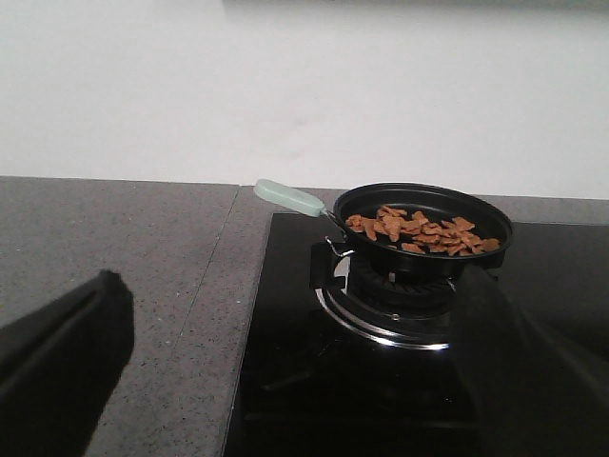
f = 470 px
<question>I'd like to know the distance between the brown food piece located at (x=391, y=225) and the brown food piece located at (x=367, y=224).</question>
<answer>roughly 26 mm</answer>
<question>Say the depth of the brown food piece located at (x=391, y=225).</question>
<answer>roughly 442 mm</answer>
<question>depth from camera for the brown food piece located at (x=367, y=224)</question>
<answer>roughly 459 mm</answer>
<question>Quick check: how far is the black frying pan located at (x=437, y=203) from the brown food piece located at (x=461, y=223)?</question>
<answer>roughly 38 mm</answer>
